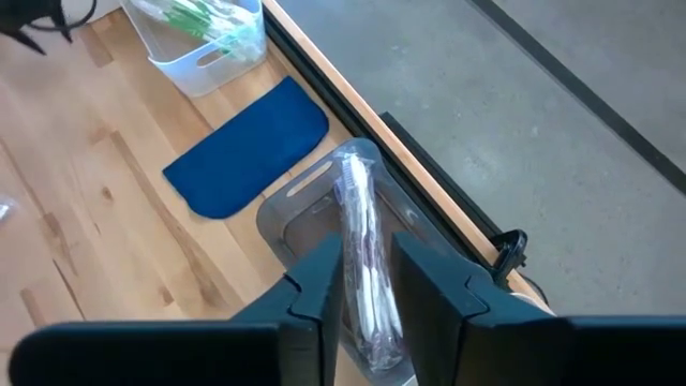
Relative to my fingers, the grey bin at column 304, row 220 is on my left.
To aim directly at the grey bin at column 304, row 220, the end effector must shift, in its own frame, down.
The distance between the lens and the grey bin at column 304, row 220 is 0.392 m.
